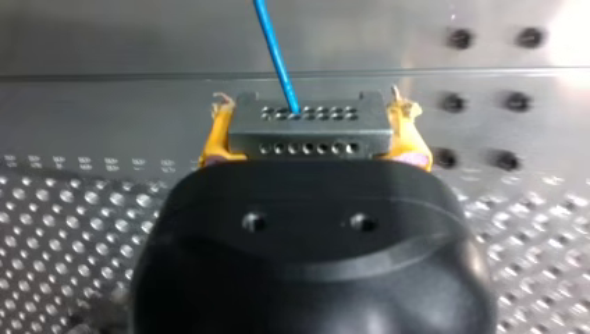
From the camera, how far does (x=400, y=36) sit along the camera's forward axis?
0.209 metres

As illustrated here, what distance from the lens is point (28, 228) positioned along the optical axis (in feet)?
1.014

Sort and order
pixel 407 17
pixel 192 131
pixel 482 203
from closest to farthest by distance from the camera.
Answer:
pixel 407 17
pixel 482 203
pixel 192 131

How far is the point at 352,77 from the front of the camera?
0.724 ft

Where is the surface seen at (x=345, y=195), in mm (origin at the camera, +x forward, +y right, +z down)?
(84, 10, 5)

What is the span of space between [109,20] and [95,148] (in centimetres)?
8.2

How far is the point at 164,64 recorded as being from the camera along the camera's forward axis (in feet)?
0.792

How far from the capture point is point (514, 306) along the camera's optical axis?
246 millimetres

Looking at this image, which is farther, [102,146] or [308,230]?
[102,146]

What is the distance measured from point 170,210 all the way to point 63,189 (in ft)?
0.802

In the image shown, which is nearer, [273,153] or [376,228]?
[376,228]

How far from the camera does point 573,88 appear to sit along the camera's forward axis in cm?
20.0

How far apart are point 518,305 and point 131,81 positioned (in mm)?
264

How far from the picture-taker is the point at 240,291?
0.068 metres

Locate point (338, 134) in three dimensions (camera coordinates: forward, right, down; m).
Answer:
(0.119, 0.013, -0.011)

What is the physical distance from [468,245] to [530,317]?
0.210 m

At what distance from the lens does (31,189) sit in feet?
0.969

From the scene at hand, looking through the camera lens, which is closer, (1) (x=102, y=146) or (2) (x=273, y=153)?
(2) (x=273, y=153)

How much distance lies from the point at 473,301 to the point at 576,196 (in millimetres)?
183

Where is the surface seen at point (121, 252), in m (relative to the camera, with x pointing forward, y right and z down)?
(0.297, -0.122, 0.058)

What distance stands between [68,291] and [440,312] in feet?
1.086

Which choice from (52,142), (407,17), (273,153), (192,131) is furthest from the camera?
(52,142)

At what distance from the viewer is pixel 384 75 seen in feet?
0.712
